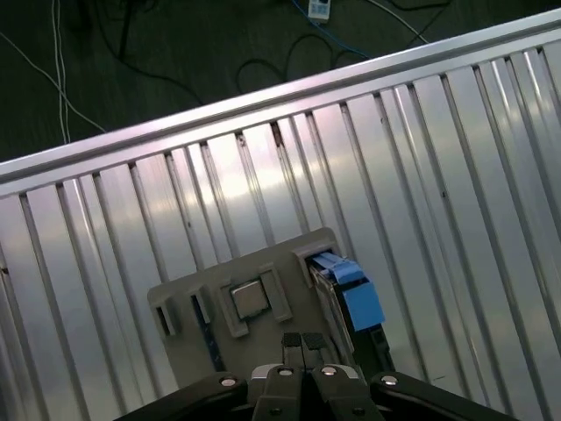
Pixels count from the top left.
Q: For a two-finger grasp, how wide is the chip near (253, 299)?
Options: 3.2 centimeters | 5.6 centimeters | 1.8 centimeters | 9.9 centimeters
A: 3.2 centimeters
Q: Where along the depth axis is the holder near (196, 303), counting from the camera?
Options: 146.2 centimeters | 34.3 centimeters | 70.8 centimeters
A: 34.3 centimeters
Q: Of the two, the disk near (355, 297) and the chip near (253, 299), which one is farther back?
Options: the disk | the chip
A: the chip
